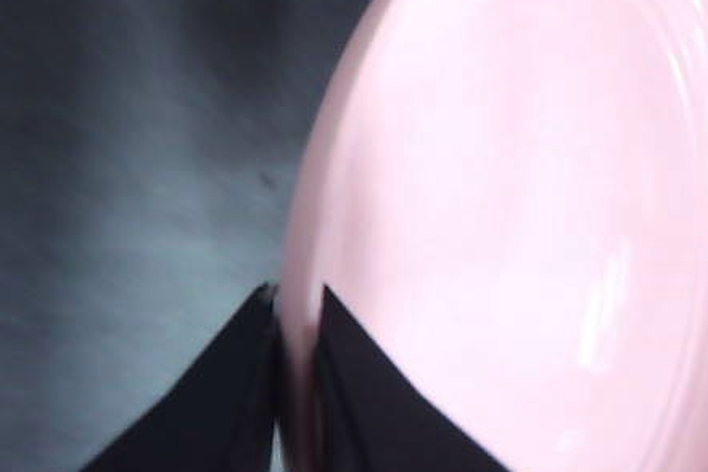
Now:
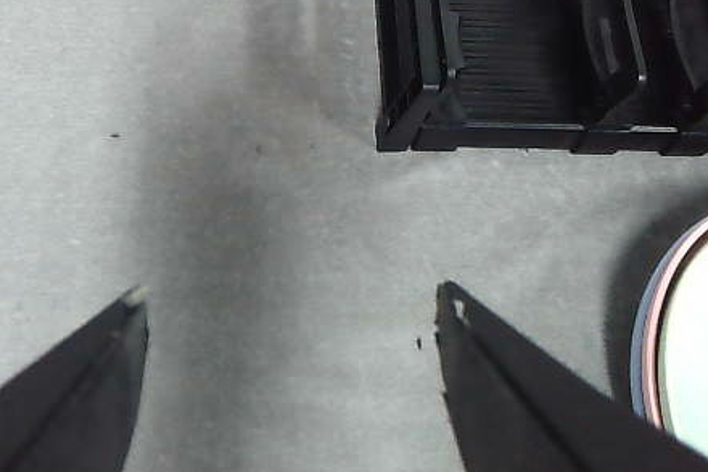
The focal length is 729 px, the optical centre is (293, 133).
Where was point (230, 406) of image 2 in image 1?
[37, 263]
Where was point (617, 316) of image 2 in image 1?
hidden
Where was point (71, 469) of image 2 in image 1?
on the gripper
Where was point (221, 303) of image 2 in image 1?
[22, 142]
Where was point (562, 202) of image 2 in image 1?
hidden
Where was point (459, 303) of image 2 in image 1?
on the gripper
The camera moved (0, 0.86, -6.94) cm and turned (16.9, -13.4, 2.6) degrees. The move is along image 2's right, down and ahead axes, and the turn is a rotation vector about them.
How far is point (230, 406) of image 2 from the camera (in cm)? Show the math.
In image 1: (37, 263)
Lens distortion: small
With the camera's turn undone = (37, 263) rotated by (-16.9, 13.4, -2.6) degrees = (213, 500)
Shift in y = 500 - 406 = 94 px
Pixels from centre = 500 - 133 = 367 px
Depth = (focal length * move down - pixels from centre * move ahead) / shift = (729 * 0.86 - 367 * (-6.94)) / 94 = (626.94 - (-2546.98)) / 94 = 3173.92 / 94 = 33.8 cm
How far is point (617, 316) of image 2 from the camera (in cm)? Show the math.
In image 1: hidden, so can't triangulate
Estimated depth ≈ 37.5 cm
